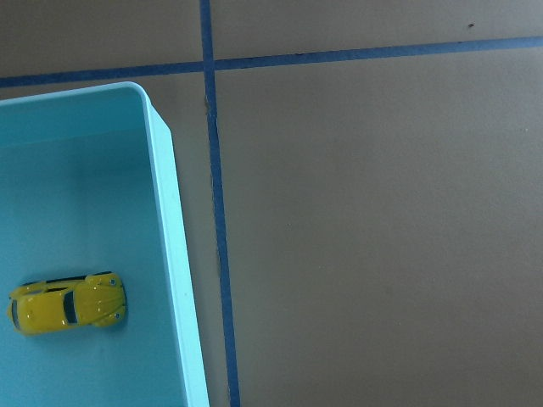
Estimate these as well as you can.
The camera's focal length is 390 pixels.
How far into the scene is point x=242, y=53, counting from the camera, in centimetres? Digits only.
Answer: 39.1
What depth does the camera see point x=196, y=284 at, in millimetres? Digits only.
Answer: 390
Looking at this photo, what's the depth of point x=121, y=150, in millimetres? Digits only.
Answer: 388
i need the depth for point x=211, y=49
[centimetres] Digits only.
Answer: 39.0
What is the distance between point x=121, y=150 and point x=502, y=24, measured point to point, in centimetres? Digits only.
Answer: 40.2
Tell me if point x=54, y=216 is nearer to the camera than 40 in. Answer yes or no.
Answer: yes
